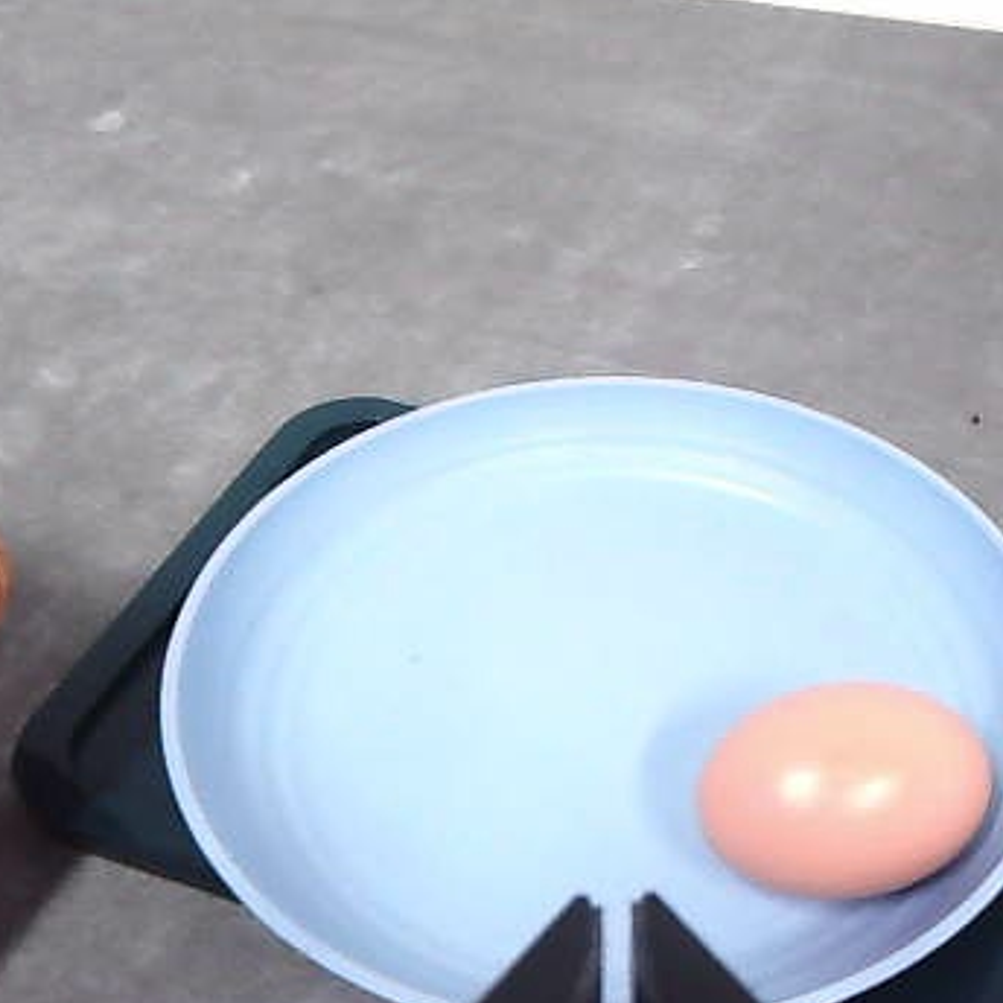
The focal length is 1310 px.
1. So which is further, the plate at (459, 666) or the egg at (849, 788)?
That would be the plate.
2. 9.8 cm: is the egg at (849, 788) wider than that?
no
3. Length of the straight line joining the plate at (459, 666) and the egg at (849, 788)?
roughly 0.108 m
